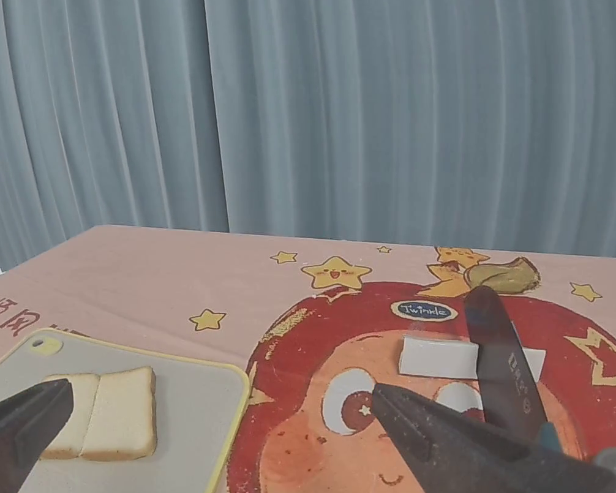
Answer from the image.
Operator: Compute the depth of pixel (134, 331) in camera coordinates. In cm, please. A rough figure will do.
Robot: About 29 centimeters.
Operator: Estimate the distance between the camera and pixel (467, 260). In cm, please. A rough figure will do.
Robot: About 42 centimeters.
Operator: Find the distance between pixel (138, 133) and the camera. In cm, please. A rough figure will do.
Robot: About 105 centimeters.
Operator: i need the depth for pixel (108, 308)
In cm, please. A rough figure will do.
Robot: About 32 centimeters.
Operator: Which object has the greater depth, pixel (390, 402) or pixel (392, 315)?
Robot: Pixel (392, 315).
Operator: Say the depth of pixel (337, 294). In cm, please. A rough figure will do.
Robot: About 36 centimeters.
